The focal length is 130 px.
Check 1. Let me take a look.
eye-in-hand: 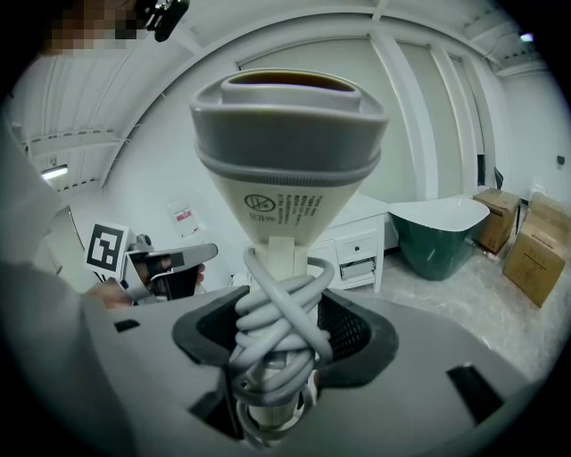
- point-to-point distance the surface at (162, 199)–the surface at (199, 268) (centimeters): 172
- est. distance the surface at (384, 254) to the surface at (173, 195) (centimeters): 250
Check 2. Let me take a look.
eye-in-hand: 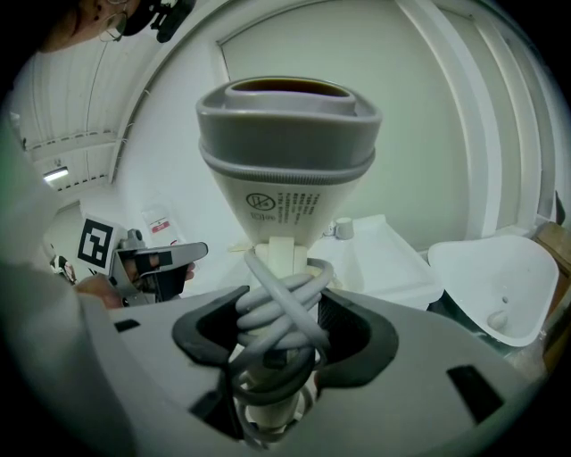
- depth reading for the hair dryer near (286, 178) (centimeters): 6
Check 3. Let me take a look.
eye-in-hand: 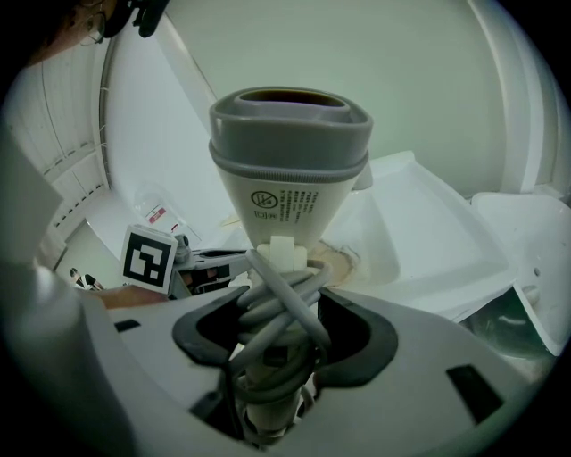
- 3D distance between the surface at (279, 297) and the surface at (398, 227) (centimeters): 30
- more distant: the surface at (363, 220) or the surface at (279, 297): surface at (363, 220)
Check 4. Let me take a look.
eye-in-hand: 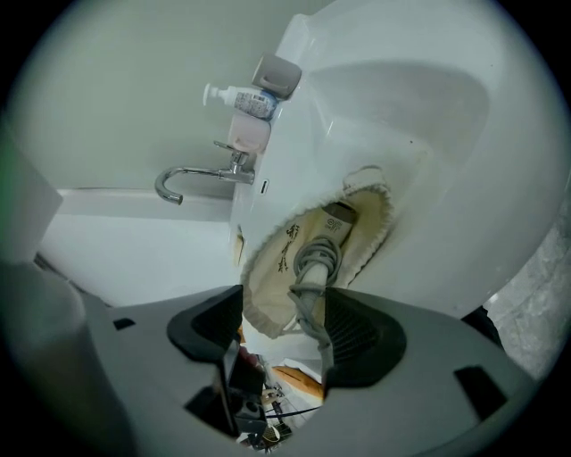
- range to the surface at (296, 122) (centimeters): 27
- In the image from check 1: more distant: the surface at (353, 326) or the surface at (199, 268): surface at (199, 268)
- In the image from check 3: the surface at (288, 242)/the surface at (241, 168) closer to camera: surface at (241, 168)
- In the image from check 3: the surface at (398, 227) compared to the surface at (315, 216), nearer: surface at (315, 216)
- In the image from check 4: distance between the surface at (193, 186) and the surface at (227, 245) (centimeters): 35
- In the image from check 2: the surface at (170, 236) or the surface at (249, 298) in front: surface at (249, 298)
